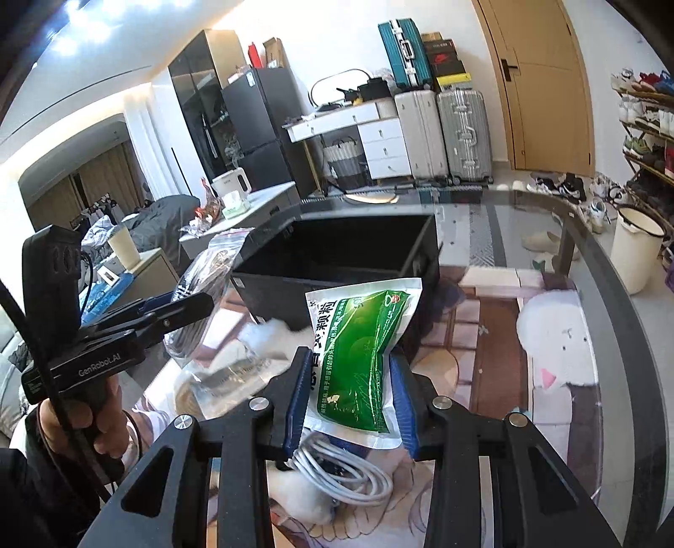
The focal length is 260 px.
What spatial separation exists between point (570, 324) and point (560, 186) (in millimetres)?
1800

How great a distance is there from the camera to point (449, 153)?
1612 millimetres

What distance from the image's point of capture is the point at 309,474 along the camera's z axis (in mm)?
119

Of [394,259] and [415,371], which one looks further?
[394,259]

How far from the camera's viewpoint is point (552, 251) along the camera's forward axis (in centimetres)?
27.0

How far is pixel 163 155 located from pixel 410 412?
13.353 ft

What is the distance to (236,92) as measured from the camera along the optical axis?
1.74m

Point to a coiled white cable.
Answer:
(341, 471)

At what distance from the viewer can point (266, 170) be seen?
2268 mm

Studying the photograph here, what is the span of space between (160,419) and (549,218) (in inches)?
24.58

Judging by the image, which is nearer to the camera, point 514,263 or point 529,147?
point 514,263

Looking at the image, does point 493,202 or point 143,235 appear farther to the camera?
point 143,235

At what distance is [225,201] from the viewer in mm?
1166

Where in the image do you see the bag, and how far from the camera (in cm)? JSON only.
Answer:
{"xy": [223, 261], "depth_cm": 18.6}

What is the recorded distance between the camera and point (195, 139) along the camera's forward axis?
7.546 feet

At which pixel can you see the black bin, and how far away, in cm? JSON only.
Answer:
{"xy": [337, 253], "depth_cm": 30.8}

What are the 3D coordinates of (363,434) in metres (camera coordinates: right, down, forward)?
(0.006, 0.062, 0.102)

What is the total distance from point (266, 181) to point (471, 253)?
251.5 centimetres

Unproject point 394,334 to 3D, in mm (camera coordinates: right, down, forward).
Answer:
(20, 19, 113)

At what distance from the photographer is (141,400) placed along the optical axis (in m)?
0.22
